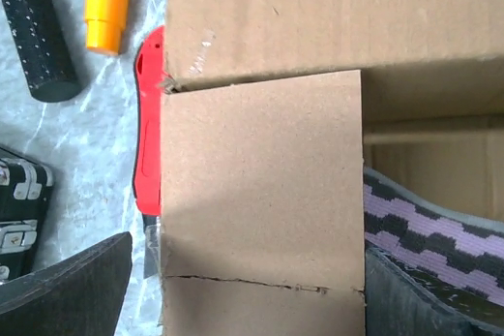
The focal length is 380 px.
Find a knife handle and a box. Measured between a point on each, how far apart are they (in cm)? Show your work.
Knife handle: at (151, 56), depth ≈ 28.2 cm
Box: at (290, 57), depth ≈ 14.6 cm
Offset across the image ≈ 10.6 cm
Depth offset = 28.2 - 14.6 = 13.6 cm
Straight-line distance = √(offset across the image² + depth offset²) = √(10.6² + 13.6²) = 17.2 cm
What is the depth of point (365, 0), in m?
0.143
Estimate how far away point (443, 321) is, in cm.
7.5
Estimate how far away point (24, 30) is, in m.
0.311
